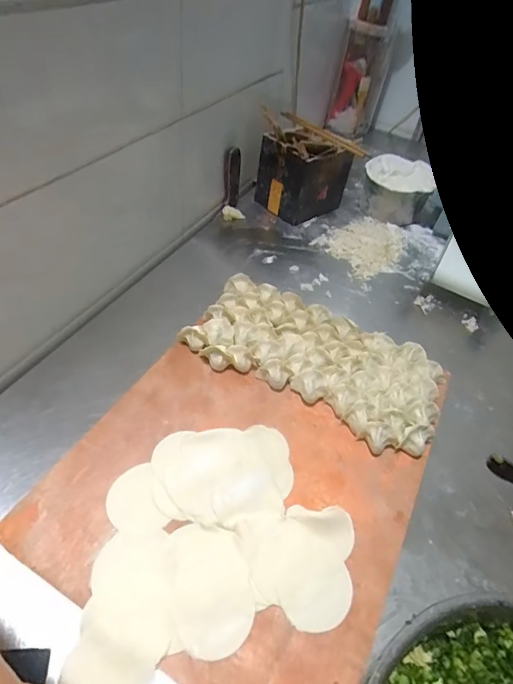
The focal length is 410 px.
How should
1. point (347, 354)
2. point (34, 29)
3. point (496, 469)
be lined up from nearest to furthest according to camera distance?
point (34, 29), point (496, 469), point (347, 354)

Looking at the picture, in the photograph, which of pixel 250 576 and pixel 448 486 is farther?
pixel 448 486

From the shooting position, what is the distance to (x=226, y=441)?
470mm

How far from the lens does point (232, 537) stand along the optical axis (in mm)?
413

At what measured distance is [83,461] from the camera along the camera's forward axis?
45.3cm

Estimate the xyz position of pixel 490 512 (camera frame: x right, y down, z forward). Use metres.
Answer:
(0.281, 0.204, 0.495)

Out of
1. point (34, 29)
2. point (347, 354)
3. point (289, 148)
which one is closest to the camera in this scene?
point (34, 29)

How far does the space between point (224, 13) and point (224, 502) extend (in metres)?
0.681

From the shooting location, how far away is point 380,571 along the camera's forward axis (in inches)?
16.22

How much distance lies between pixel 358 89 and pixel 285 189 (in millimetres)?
487

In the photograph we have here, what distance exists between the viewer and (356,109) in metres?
1.113

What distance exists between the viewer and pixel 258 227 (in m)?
0.829

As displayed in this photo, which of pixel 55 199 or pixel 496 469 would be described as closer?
pixel 496 469

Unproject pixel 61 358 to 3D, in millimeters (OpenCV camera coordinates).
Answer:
(-259, 21, 549)

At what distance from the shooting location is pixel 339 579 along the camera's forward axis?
0.402 m

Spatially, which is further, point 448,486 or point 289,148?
point 289,148

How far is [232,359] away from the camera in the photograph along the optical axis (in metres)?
0.547

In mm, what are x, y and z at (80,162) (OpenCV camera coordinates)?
(-203, -207, 478)

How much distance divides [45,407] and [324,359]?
1.172ft

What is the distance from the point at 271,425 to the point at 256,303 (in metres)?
0.195

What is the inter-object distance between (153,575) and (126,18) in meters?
0.577

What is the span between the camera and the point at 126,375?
534 millimetres

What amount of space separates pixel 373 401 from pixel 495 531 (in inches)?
7.88
